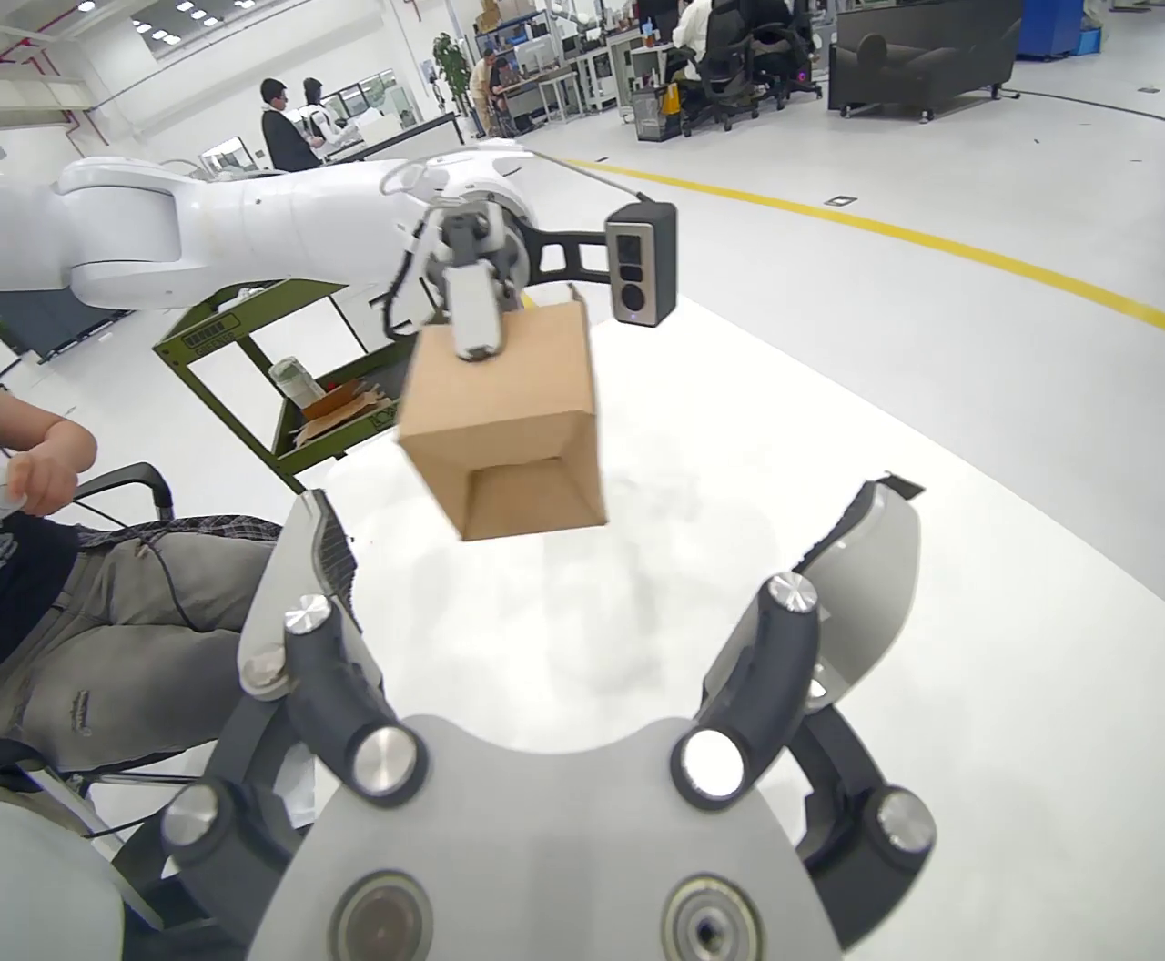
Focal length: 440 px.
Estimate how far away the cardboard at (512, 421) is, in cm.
17.4
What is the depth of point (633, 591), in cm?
36.5
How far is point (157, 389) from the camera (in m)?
2.687
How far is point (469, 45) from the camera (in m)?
3.829
